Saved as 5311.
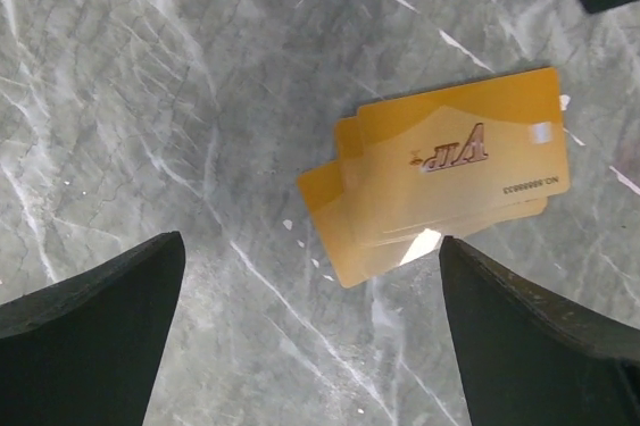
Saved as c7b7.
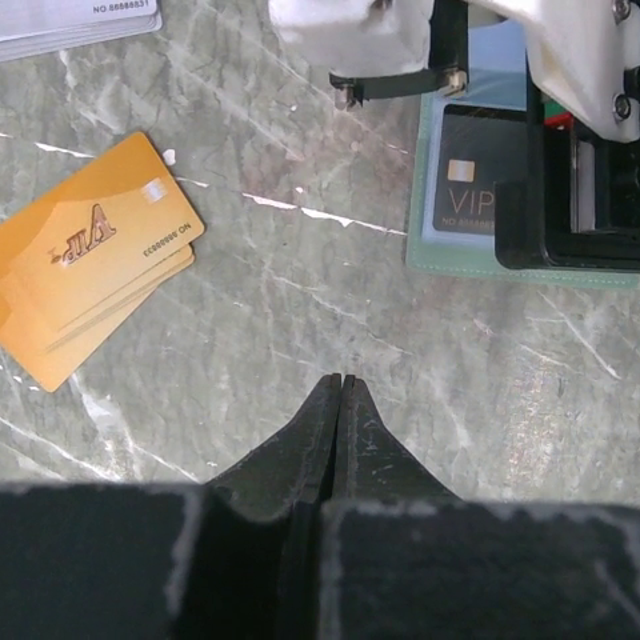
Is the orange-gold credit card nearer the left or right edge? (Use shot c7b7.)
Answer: left
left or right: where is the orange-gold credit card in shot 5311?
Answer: right
